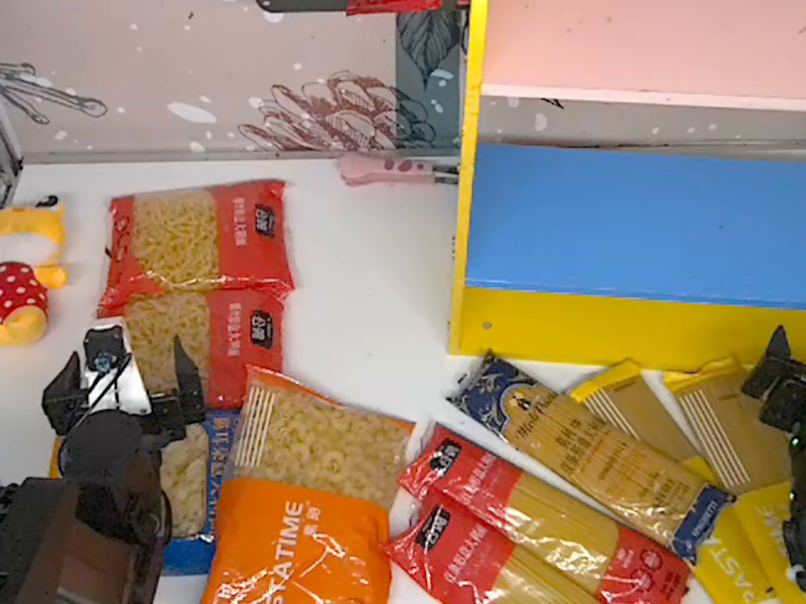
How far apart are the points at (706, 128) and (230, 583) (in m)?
0.872
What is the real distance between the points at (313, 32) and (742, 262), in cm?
58.0
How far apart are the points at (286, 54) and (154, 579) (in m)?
0.662
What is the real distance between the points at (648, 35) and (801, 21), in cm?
13.4
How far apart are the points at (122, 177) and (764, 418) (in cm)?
84.6
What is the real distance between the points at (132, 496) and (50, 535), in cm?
12.2
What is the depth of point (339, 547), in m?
0.831
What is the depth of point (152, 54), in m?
1.154
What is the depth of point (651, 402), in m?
0.979
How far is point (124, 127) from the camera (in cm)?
123.9
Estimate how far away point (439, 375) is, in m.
1.010
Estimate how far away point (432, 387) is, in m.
0.997
